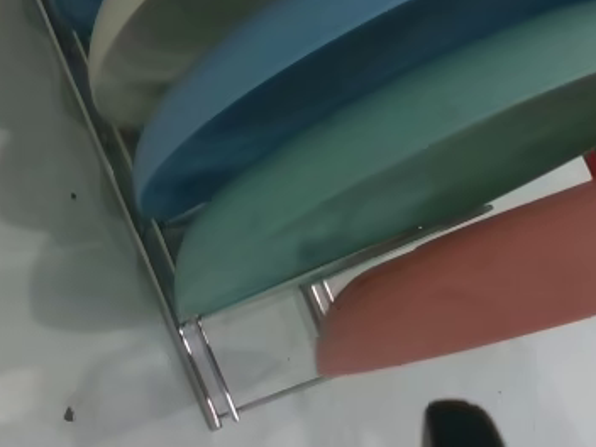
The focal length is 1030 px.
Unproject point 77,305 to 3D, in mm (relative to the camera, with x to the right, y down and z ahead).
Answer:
(-72, 27, 337)

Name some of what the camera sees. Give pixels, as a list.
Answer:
- mint-green plate [452,153]

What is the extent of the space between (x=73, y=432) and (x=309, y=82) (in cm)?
13.0

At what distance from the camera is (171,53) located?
1.044ft

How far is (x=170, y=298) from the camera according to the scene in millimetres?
360

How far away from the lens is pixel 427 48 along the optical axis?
28.9cm

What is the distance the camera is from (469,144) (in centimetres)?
28.7

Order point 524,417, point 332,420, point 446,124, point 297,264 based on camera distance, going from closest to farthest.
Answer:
point 446,124
point 297,264
point 332,420
point 524,417

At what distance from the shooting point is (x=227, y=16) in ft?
1.054

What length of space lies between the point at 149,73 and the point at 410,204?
8.9 centimetres

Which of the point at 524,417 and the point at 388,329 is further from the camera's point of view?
the point at 524,417

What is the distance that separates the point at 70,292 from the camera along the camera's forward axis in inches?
13.28

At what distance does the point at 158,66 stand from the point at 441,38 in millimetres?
88

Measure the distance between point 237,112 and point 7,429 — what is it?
0.115 m

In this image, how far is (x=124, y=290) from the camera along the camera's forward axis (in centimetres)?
35.5

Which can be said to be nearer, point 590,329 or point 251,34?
point 251,34

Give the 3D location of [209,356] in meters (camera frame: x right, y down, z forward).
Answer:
(-0.032, 0.048, 0.370)

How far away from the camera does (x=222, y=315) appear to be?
0.382 m
